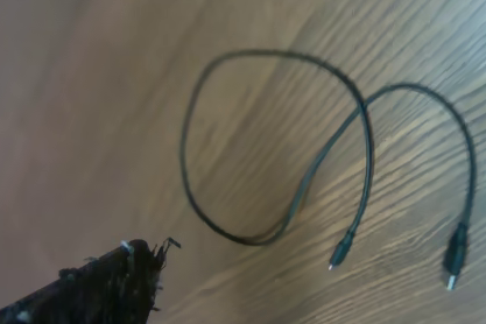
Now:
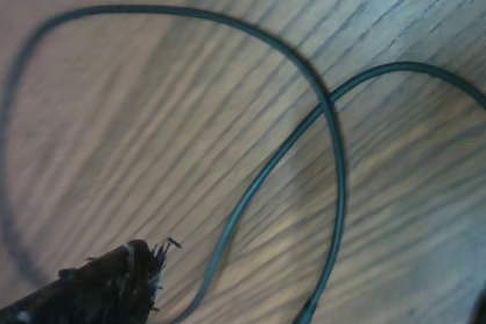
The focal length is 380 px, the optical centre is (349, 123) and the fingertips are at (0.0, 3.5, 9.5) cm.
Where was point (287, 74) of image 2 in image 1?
[340, 90]
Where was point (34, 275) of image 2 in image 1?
[197, 207]
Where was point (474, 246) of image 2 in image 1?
[448, 197]
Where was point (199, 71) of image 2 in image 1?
[294, 87]
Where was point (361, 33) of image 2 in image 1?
[382, 67]
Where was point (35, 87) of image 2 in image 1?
[207, 96]
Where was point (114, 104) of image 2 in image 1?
[247, 106]
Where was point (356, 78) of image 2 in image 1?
[378, 93]
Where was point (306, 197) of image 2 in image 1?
[349, 164]
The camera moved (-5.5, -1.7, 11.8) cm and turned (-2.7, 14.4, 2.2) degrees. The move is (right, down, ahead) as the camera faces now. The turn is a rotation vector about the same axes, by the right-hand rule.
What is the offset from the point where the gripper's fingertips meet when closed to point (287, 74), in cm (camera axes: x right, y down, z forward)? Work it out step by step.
Same point in image 1: (340, 90)
Lens distortion: small
Without the rotation = (340, 90) rotated by (2.7, -14.4, -2.2) degrees = (240, 72)
Disparity in x = 240 - 287 = -47 px
Pixels from centre = 240 - 349 = -109 px
Depth = (focal length * move right - pixels from centre * move ahead) / disparity = (380 * (-5.5) - (-109) * 11.8) / (-47) = (-2090 - (-1286.2)) / (-47) = -803.8 / (-47) = 17.1 cm
Right of the camera = (x - centre x) * depth / focal length = (287 - 349) * 17.1 / 380 = -2.8 cm
Down from the camera = (y - centre y) * depth / focal length = (74 - 123) * 17.1 / 380 = -2.2 cm
From the fingertips = (right, down, depth) - fingertips = (-2.8, -2.2, 17.1) - (0.0, 3.5, 9.5) = (-2.8, -5.7, 7.6) cm
Is that point where the fingertips would close? no
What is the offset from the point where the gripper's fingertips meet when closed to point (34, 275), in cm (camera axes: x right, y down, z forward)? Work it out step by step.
Same point in image 1: (197, 207)
Lens distortion: small
Without the rotation = (197, 207) rotated by (2.7, -14.4, -2.2) degrees = (77, 208)
Disparity in y = 208 - 275 = -67 px
Pixels from centre = 208 - 123 = 85 px
Depth = (focal length * move down - pixels from centre * move ahead) / disparity = (380 * (-1.7) - 85 * 11.8) / (-67) = (-646 - 1003) / (-67) = -1649 / (-67) = 24.6 cm
Right of the camera ≈ -20.7 cm
Down from the camera ≈ 10.0 cm
From the fingertips = (right, down, depth) - fingertips = (-20.7, 10.0, 24.6) - (0.0, 3.5, 9.5) = (-20.7, 6.5, 15.1) cm
Is that point where the fingertips would close? no
